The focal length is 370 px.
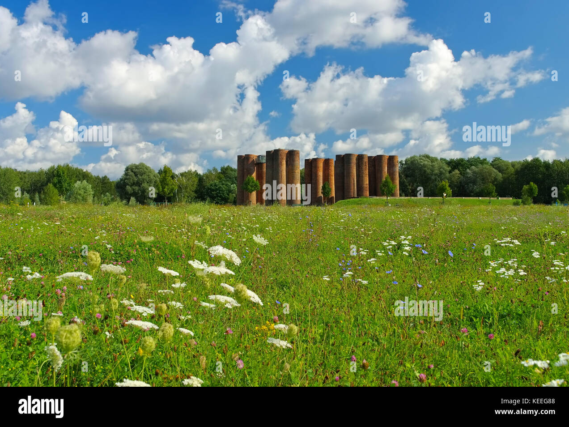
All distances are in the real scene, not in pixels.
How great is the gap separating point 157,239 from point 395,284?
4.99 metres

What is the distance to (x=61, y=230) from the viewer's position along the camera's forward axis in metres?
9.24

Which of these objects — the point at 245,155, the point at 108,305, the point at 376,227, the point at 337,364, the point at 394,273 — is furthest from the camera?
the point at 245,155

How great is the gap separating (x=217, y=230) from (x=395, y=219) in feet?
21.1

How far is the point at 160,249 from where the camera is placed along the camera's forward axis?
7.15m

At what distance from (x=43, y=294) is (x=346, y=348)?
3.32m

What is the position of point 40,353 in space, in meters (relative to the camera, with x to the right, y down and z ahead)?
(-1.78, 1.02, 2.69)

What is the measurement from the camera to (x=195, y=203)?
19076 mm

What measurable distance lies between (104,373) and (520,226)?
11881mm

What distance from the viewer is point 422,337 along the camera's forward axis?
3476mm

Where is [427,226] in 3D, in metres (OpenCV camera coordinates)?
(4.14, 0.37, 10.58)

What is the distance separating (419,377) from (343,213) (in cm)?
1210

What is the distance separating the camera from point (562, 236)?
8.93 meters

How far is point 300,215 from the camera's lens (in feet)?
45.4

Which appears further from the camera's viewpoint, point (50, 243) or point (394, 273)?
point (50, 243)

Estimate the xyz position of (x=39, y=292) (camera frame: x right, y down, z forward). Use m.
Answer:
(-2.80, 0.90, 4.21)

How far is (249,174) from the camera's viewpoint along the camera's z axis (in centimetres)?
5197

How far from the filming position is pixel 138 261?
652 cm

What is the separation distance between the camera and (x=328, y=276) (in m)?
5.51

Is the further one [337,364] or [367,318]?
[367,318]

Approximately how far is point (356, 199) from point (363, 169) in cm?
962

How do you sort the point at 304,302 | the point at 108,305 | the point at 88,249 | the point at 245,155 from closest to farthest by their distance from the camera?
1. the point at 108,305
2. the point at 304,302
3. the point at 88,249
4. the point at 245,155
